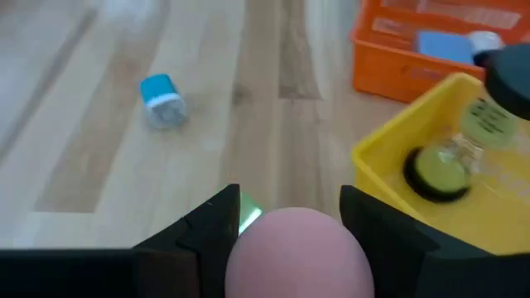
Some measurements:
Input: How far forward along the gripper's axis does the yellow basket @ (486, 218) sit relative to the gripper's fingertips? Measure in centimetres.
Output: 6.2 cm
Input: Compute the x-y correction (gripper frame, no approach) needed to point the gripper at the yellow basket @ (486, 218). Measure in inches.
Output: right by 5.6 in, then down by 2.1 in
